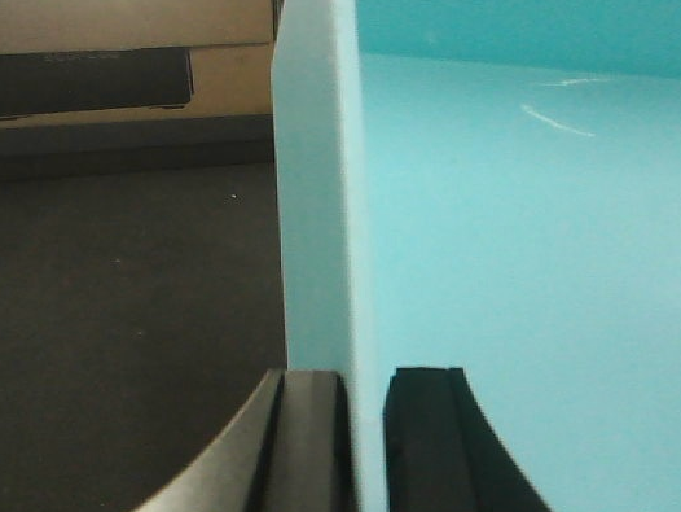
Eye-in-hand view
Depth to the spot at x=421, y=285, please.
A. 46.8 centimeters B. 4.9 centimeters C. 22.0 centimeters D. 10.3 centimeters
C. 22.0 centimeters
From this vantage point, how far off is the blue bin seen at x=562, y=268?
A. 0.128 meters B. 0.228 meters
B. 0.228 meters
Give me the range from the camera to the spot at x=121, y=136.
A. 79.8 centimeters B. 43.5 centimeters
A. 79.8 centimeters
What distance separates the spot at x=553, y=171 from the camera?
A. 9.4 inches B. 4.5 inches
A. 9.4 inches
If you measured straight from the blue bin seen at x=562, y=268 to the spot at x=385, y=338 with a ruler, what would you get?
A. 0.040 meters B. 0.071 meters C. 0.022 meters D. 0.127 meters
B. 0.071 meters
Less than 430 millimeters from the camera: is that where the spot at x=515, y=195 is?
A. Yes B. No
A. Yes
